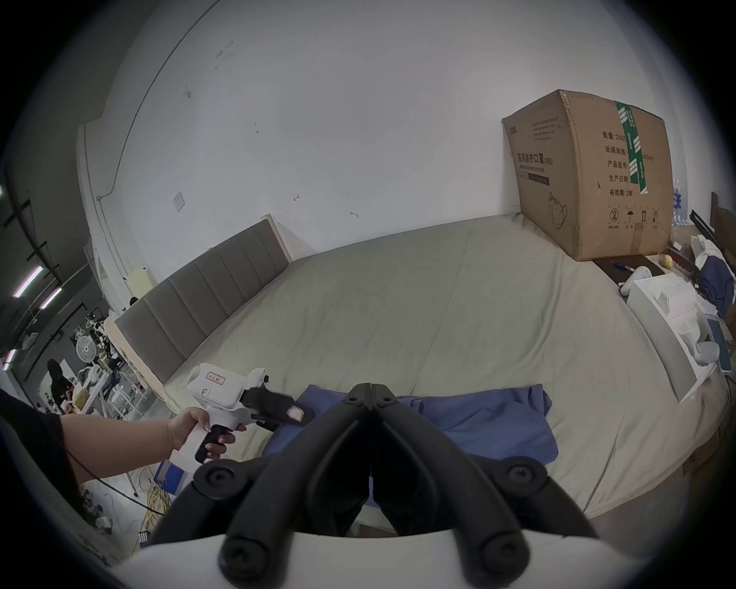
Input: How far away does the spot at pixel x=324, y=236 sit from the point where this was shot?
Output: 1371 millimeters
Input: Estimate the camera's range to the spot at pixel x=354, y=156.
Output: 1038 millimeters
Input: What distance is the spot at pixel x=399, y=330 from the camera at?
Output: 492 millimeters
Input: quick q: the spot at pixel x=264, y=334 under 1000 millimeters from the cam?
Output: Yep
